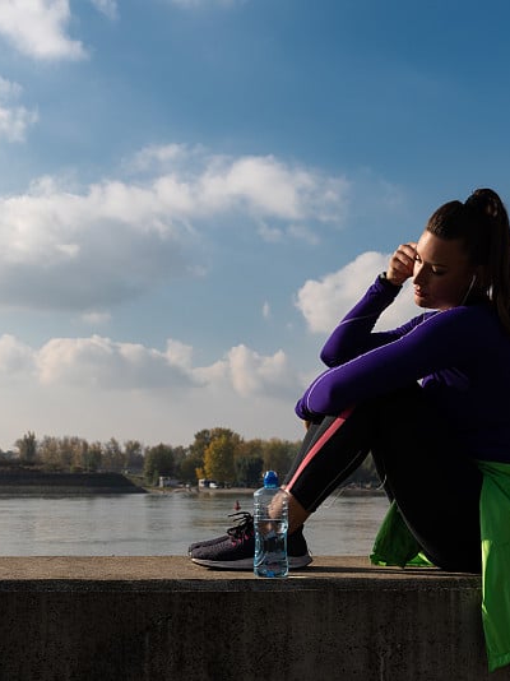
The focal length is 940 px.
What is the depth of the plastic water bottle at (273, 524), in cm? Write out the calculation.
Edge pixels: (271, 470), (270, 578)
True size ~ 29.0 cm
Size in the image = sqrt((271 - 270)**2 + (578 - 470)**2) = 108 px
Depth = focal length * true size / size in the image = 940 * 29.0 / 108 = 252.4 cm
